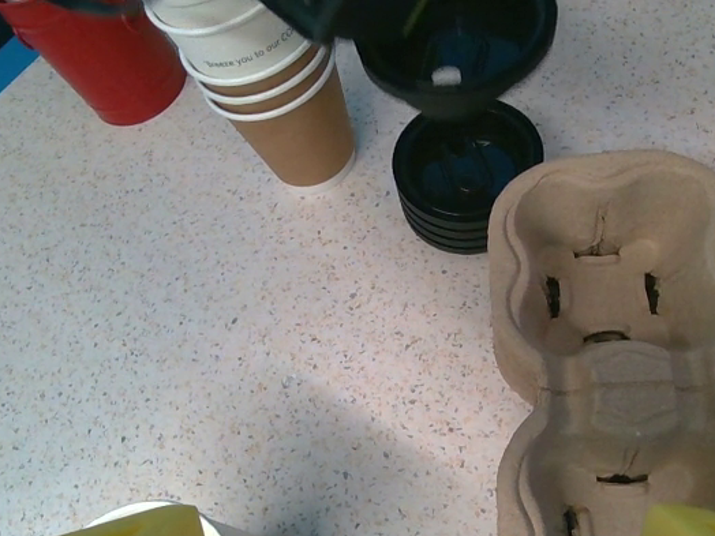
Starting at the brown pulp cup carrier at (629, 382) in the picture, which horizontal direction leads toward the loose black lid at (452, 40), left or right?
Left
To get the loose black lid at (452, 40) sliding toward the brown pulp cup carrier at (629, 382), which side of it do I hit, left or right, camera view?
Left
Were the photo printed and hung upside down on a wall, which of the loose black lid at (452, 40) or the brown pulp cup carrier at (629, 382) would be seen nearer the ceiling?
The brown pulp cup carrier
